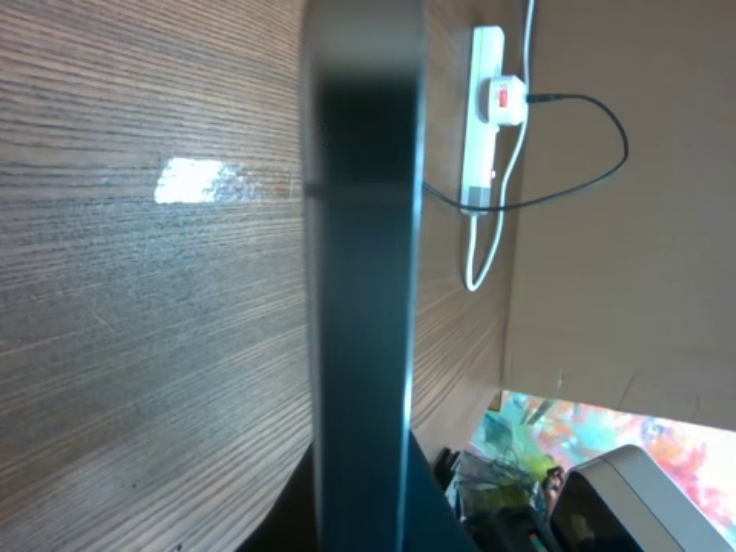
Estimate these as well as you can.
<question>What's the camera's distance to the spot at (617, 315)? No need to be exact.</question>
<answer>35 inches</answer>
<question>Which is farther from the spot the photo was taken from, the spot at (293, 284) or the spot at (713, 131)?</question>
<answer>the spot at (713, 131)</answer>
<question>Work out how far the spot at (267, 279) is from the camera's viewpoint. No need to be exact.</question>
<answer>10 inches</answer>
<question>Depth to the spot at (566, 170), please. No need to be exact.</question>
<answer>34 inches</answer>
